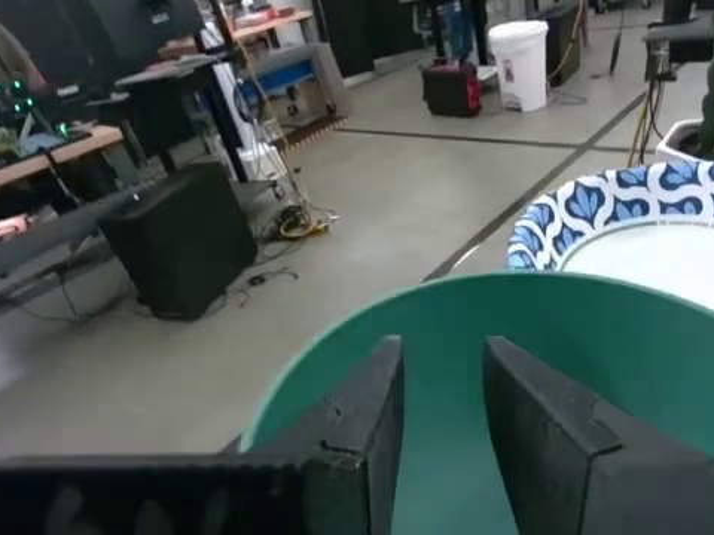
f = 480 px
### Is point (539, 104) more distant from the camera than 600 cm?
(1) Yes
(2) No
(2) No

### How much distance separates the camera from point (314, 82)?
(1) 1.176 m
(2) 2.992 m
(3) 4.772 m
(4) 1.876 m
(3) 4.772 m

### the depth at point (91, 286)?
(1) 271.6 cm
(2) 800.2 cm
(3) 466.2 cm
(1) 271.6 cm

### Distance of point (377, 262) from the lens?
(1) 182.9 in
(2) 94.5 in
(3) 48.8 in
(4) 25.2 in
(2) 94.5 in

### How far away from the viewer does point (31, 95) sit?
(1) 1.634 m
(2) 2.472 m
(2) 2.472 m

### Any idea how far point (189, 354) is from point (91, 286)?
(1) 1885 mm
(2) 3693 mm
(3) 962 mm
(3) 962 mm

